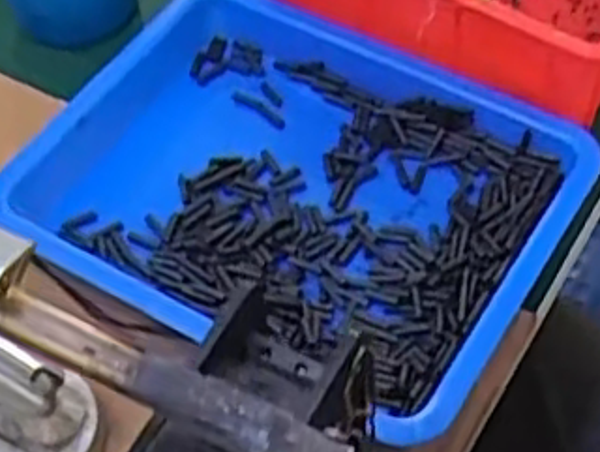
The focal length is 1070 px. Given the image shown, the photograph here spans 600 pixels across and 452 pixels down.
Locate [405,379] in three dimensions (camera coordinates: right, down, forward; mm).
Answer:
(41, 59, 409)

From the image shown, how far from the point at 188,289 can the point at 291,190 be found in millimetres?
72

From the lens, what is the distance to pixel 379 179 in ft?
1.57

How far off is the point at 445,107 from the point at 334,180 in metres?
0.06

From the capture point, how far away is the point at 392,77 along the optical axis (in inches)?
19.60

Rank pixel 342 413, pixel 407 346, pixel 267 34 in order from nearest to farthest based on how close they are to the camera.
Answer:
1. pixel 342 413
2. pixel 407 346
3. pixel 267 34

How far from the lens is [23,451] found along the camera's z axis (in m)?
0.39

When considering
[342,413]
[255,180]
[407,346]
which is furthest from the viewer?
[255,180]

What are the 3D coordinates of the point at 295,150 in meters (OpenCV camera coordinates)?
(-0.002, -0.034, 0.490)

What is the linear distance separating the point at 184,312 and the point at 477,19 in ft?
0.61

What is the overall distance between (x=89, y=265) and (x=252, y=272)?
0.07m

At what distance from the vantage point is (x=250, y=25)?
529 millimetres

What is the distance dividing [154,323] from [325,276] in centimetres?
7.4

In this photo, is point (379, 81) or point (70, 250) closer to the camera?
point (70, 250)

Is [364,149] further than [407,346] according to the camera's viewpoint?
Yes

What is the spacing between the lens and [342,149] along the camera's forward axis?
492 millimetres

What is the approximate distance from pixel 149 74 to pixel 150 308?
14.1 centimetres

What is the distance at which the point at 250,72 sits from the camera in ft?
1.73

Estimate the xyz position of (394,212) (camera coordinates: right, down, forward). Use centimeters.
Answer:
(4.1, -0.6, 46.2)

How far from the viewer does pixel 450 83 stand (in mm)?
483

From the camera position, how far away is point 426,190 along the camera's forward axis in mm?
472

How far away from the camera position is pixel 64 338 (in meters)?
0.26

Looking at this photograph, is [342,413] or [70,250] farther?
[70,250]
